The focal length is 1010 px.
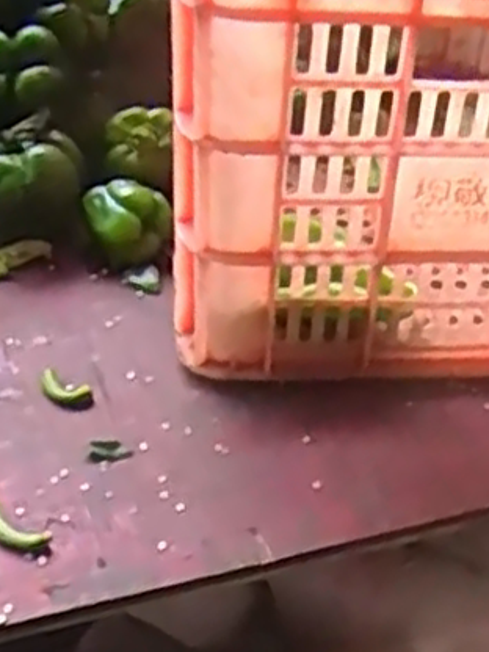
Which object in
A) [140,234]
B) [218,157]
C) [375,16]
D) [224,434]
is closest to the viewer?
[375,16]

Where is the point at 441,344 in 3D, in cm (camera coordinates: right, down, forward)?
(13.5, 1.2, 69.0)

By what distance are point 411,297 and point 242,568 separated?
0.210m

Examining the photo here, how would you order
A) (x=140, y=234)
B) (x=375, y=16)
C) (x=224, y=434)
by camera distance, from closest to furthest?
1. (x=375, y=16)
2. (x=224, y=434)
3. (x=140, y=234)

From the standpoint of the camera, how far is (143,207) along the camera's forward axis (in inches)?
30.91

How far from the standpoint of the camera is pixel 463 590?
0.672m

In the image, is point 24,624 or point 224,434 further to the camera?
point 224,434

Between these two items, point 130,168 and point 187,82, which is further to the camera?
point 130,168

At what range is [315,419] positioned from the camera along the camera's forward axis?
0.659m

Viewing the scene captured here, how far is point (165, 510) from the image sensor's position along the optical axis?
59.7cm

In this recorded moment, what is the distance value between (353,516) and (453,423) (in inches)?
4.18

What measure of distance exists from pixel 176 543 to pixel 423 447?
17.1cm

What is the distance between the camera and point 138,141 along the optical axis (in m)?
0.803

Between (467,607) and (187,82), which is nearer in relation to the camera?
(187,82)

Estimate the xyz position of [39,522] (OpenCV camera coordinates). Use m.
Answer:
(-0.114, 0.110, 0.582)

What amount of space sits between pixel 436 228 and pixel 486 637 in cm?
25.9

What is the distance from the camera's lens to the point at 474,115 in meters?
0.567

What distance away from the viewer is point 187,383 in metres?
0.681

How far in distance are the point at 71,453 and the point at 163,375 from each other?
0.290 feet

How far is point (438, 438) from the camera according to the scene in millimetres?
650

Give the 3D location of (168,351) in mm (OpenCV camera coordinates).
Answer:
(-52, 18, 705)

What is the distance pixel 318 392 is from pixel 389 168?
16.6 cm

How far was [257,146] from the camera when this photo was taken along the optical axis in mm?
573
